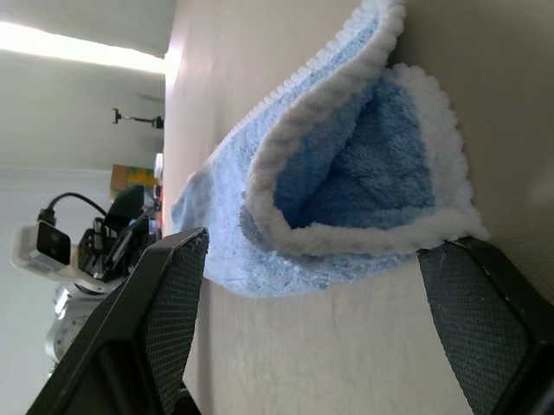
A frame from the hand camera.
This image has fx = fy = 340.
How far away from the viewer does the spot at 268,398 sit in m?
0.197 m
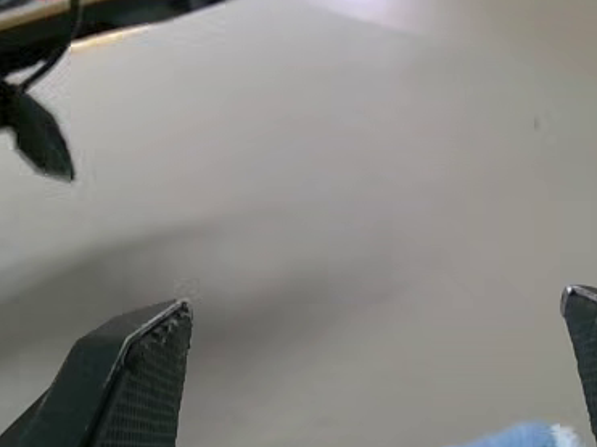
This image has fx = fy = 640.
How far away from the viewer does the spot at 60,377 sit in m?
0.071 m
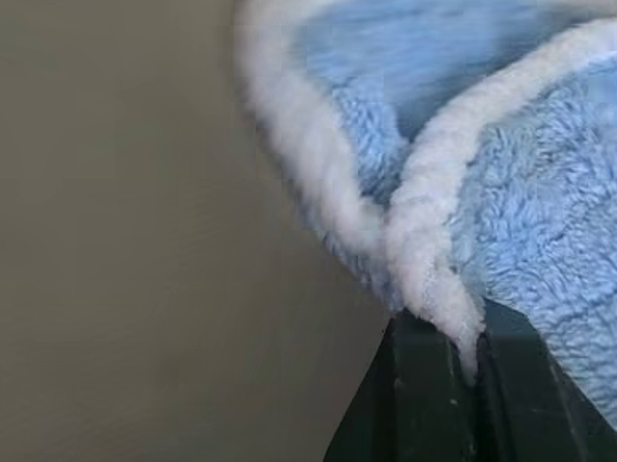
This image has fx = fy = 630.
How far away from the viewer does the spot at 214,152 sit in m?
0.090 m
